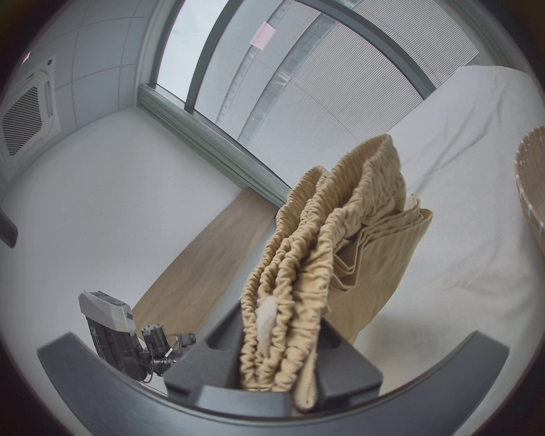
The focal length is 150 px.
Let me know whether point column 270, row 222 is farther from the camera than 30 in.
yep
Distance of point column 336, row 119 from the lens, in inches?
36.2 in
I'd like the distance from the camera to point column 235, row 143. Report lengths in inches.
54.1 in
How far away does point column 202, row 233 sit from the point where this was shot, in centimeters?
103.7 cm
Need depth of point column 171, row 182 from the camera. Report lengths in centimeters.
113.9 cm
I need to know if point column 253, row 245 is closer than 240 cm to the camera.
yep
